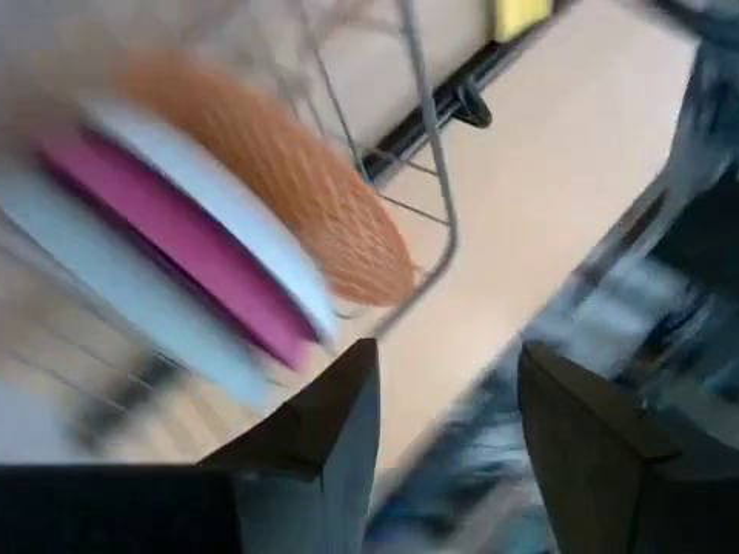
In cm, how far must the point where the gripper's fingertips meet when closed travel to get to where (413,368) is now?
78.5

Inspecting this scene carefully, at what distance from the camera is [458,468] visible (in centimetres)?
249.6

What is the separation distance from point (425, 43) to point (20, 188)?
0.38m

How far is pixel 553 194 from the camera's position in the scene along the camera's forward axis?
895 mm

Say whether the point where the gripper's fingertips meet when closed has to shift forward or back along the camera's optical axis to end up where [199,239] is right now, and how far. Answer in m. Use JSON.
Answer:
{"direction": "forward", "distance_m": 0.119}

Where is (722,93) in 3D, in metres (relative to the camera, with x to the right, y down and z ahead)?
(2.056, -1.072, 2.736)

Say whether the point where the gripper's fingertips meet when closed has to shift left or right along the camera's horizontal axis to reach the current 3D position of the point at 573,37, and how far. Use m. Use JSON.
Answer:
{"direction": "right", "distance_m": 0.262}

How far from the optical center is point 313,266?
26.0 cm

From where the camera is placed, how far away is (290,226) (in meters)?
0.26

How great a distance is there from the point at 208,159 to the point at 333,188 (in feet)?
0.20

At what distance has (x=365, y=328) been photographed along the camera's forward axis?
67.3cm

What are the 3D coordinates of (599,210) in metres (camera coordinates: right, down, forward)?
(0.532, -0.155, 1.113)

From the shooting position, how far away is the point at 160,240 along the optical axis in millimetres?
221

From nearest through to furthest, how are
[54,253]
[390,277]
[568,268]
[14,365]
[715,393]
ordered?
1. [54,253]
2. [390,277]
3. [14,365]
4. [568,268]
5. [715,393]

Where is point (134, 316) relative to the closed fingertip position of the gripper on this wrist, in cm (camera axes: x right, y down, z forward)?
(-11.7, -0.2, 10.8)

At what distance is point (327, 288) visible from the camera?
27.7 cm

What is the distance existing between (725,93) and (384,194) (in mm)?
3137

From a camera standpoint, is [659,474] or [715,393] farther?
[715,393]

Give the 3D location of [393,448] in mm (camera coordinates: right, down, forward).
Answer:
(51, 351, 1017)

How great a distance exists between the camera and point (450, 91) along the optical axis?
1.686 ft

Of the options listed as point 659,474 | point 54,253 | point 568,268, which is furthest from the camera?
point 568,268

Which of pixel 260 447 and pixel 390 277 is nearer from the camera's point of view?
pixel 260 447

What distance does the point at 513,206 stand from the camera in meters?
0.81

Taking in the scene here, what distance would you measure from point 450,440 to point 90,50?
8.225 feet

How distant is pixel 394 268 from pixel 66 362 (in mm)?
281

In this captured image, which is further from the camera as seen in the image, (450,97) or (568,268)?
(568,268)

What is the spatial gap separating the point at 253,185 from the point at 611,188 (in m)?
1.05
